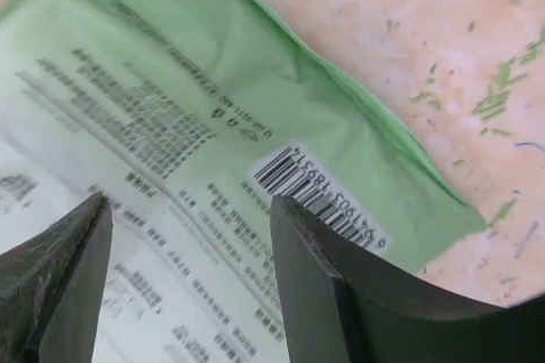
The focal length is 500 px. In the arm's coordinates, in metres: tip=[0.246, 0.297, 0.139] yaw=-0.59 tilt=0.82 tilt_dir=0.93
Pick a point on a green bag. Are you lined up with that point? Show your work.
Green bag: at (137, 89)
Where the gripper would land, going straight down: (186, 167)
Gap right in the picture ≈ -0.023 m
Gap up in the picture ≈ 0.038 m
Picture right, in the arm's axes = (cos(yaw), sin(yaw)) = (cos(-0.59), sin(-0.59)) = (0.831, -0.556)
Picture up, in the arm's axes = (-sin(yaw), cos(yaw)) = (0.556, 0.831)
Move = gap right · picture right + gap up · picture up = -0.023 · (0.831, -0.556) + 0.038 · (0.556, 0.831) = (0.002, 0.044) m
Goal = tip + move = (0.246, 0.297) + (0.002, 0.044) = (0.248, 0.341) m
Length of the move = √(0.002² + 0.044²) = 0.044 m
Lined up (within 0.02 m)? 0.044 ≥ 0.02, so no
